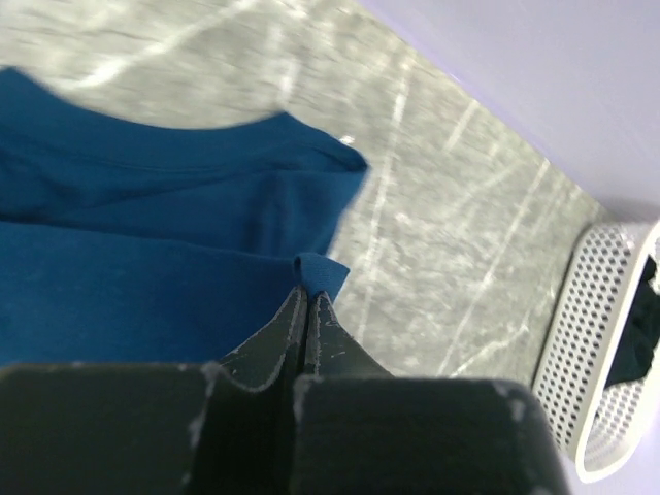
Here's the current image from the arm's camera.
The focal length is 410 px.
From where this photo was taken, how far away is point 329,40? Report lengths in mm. About 273 millimetres.
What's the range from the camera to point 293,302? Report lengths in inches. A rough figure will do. About 5 inches.
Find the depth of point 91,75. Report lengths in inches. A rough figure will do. About 8 inches.
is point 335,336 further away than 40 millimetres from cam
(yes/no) Yes.
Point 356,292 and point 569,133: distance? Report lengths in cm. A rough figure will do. About 26 centimetres.
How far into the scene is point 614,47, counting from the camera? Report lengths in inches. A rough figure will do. About 9 inches.
